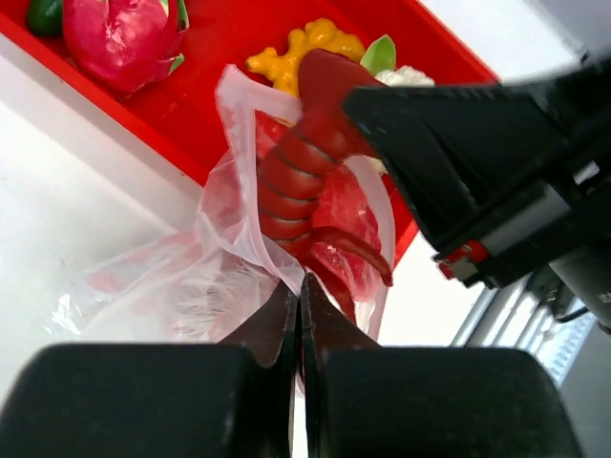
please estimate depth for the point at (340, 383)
3 centimeters
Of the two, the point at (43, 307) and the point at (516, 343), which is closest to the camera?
the point at (43, 307)
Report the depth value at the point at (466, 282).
13 centimeters
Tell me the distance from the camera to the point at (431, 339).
45 centimeters
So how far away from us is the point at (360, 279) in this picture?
20 centimeters
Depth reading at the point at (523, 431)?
3 centimeters
